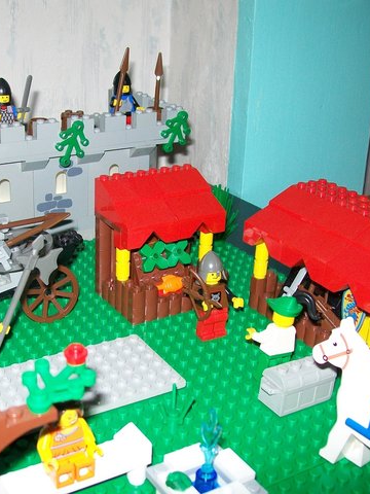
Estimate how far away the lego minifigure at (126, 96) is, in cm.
46.9
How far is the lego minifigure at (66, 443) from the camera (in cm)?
25.6
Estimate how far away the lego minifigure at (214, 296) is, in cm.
35.1
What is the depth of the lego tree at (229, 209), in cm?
47.2
